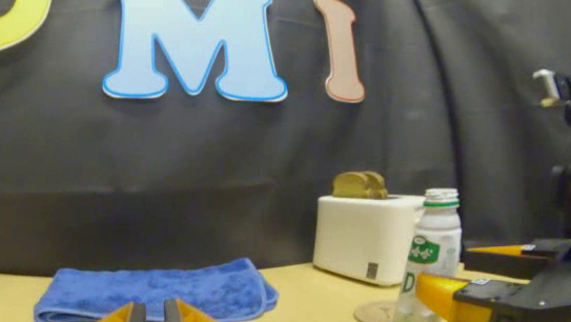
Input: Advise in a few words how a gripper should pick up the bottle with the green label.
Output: Grip its sides gently, keeping it upright.
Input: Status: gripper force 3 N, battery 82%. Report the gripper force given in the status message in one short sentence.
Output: The gripper force is 3 N.
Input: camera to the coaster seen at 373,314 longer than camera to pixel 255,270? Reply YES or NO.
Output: NO
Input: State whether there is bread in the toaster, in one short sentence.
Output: Yes, there is bread sticking out of the toaster.
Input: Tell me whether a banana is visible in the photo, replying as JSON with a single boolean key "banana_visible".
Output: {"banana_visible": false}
